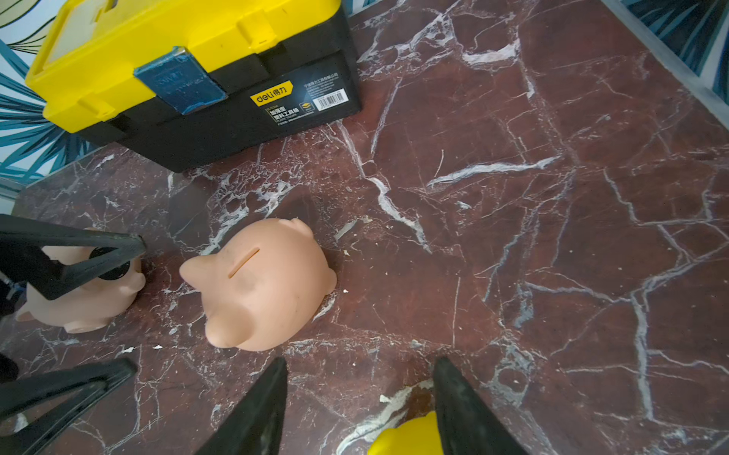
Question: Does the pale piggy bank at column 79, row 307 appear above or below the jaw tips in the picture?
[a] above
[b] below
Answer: a

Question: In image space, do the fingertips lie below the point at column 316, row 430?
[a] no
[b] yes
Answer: a

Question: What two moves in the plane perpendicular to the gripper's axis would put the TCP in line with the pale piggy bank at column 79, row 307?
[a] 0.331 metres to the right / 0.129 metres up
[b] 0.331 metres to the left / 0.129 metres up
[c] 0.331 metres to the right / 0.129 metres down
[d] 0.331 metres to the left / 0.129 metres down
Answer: d

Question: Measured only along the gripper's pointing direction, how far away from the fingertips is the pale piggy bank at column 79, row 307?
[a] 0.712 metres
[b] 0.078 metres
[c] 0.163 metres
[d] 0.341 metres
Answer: c

